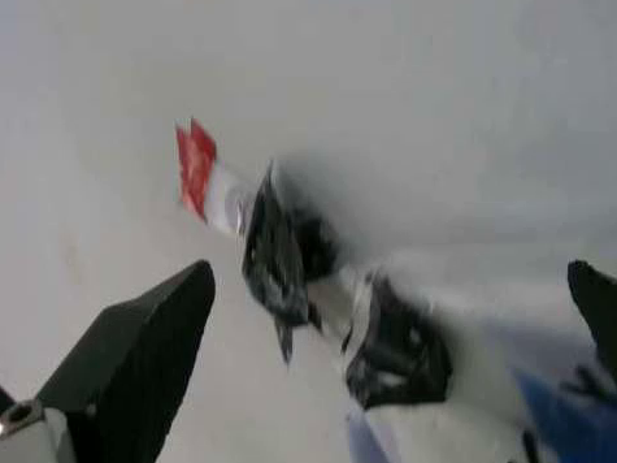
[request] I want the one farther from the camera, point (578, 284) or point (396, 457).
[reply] I'd go with point (396, 457).
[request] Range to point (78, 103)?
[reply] It's about 36.7 cm away.
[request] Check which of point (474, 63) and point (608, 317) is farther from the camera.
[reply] The more distant is point (474, 63).
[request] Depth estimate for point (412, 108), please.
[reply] Around 20.3 cm.
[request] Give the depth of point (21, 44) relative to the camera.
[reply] 37.9 cm or so.
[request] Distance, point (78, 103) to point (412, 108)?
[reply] approx 29.3 cm
